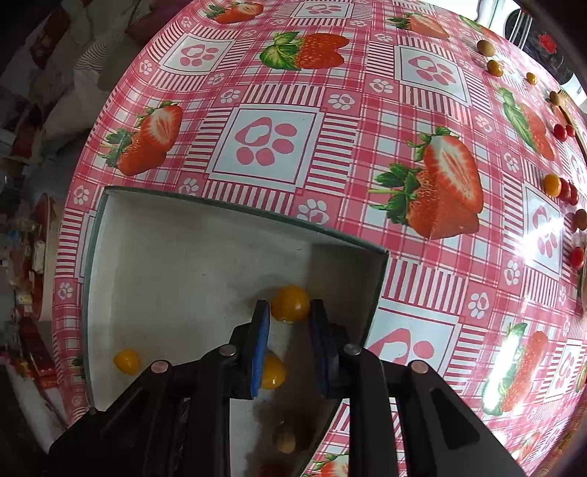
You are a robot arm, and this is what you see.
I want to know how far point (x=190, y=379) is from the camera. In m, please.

The depth is 0.065 meters.

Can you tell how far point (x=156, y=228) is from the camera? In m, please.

Somewhere near 0.156 meters.

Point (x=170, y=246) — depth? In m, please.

About 0.151 meters from the camera.

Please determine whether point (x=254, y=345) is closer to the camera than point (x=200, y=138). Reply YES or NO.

YES

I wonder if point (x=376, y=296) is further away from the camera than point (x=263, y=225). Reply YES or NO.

NO

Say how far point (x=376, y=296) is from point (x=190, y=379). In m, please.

The distance is about 0.082 meters.

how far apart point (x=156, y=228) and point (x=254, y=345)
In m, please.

Straight line: 0.130 meters.

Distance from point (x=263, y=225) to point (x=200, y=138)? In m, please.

Somewhere around 0.104 meters.

